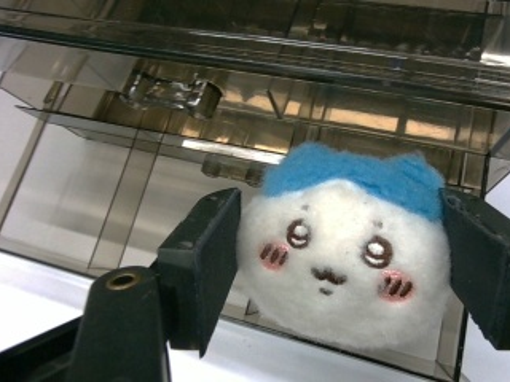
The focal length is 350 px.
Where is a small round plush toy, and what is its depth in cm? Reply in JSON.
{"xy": [343, 249], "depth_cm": 7.8}
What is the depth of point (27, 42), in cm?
11.8
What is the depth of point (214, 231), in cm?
7.4
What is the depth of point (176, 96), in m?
0.12
